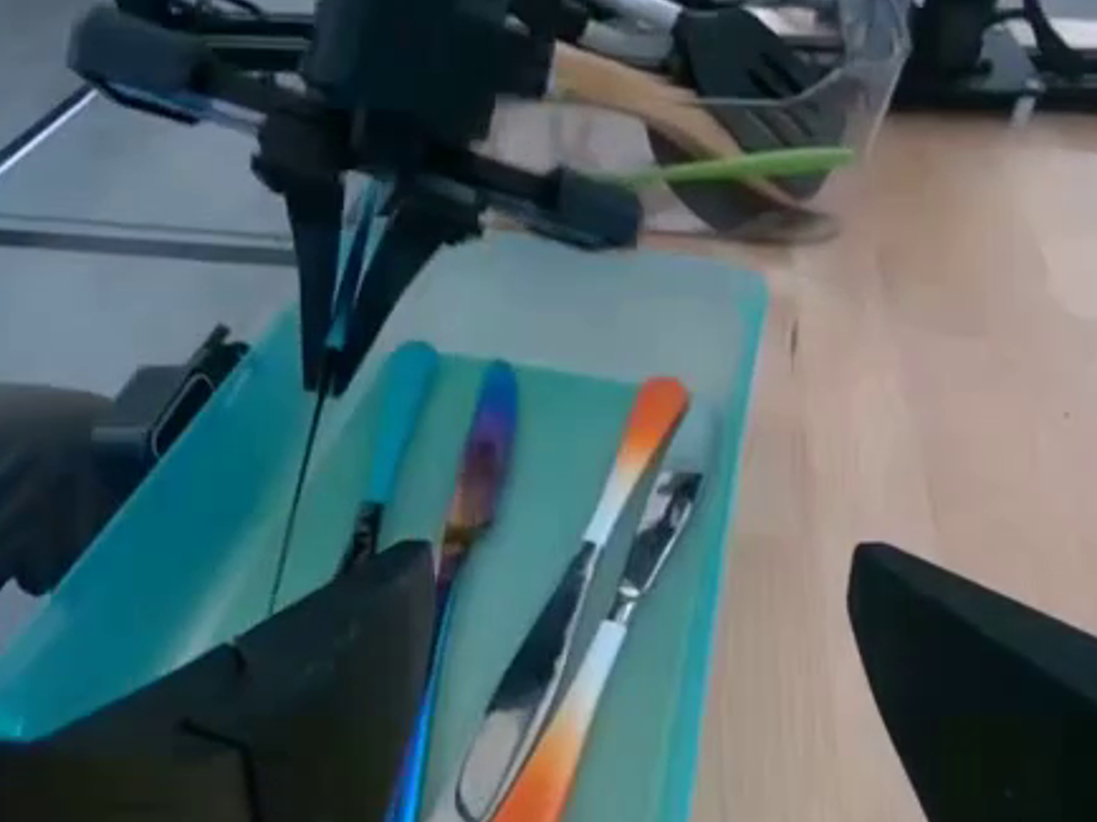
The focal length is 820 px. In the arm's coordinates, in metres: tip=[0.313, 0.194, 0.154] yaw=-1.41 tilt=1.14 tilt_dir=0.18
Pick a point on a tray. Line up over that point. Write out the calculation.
Tray: at (147, 545)
Going straight down, the gripper lands: below the image
Gap right in the image ≈ -0.166 m
Gap up in the image ≈ 0.112 m
Image right, in the arm's axes = (cos(yaw), sin(yaw)) = (cos(-1.41), sin(-1.41)) = (0.160, -0.987)
Image up, in the arm's axes = (-sin(yaw), cos(yaw)) = (0.987, 0.160)
Move = gap right × image right + gap up × image up = -0.166 × (0.160, -0.987) + 0.112 × (0.987, 0.160) = (0.084, 0.182) m
Goal = tip + move = (0.313, 0.194) + (0.084, 0.182) = (0.397, 0.376) m
Distance to move = √(0.084² + 0.182²) = 0.200 m
Lined up already (within 0.02 m)? 0.200 ≥ 0.02, so no
